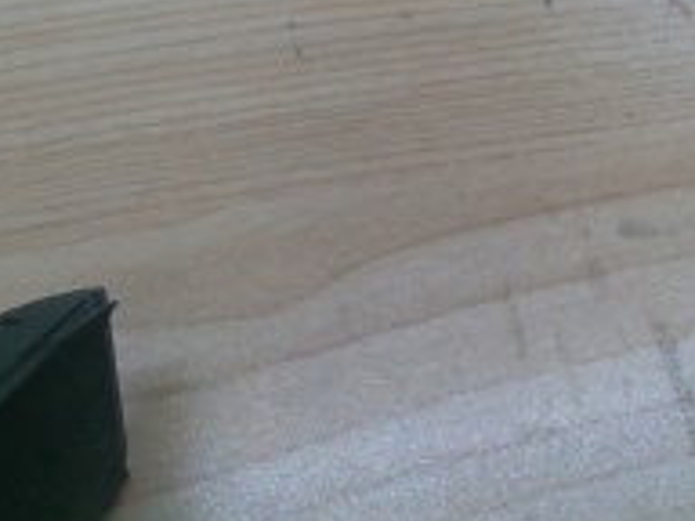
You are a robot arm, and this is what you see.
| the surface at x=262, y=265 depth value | 11.2 cm |
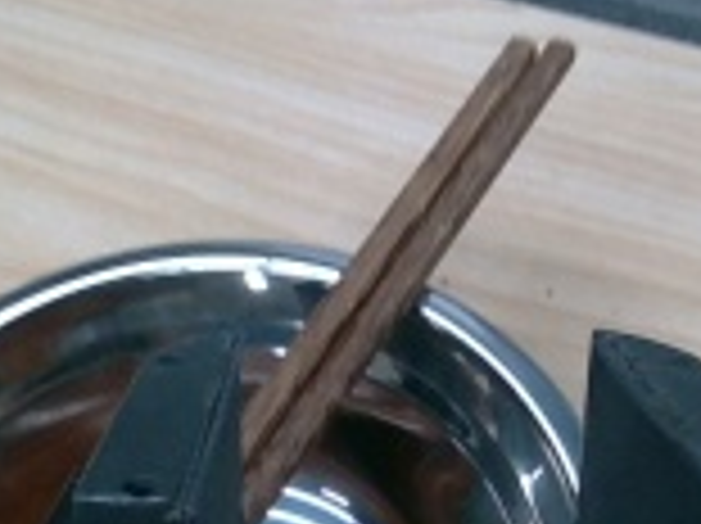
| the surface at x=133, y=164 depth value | 28.6 cm |
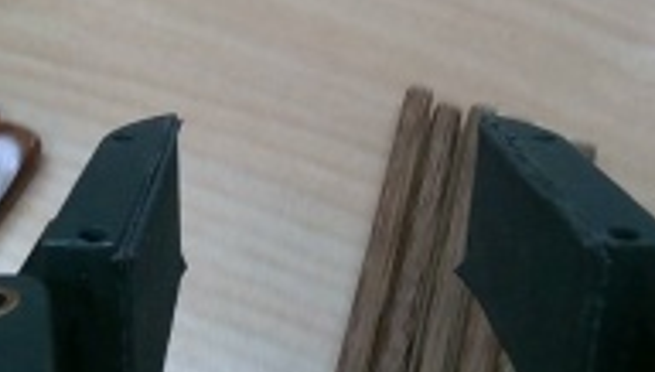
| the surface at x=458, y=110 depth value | 18.5 cm |
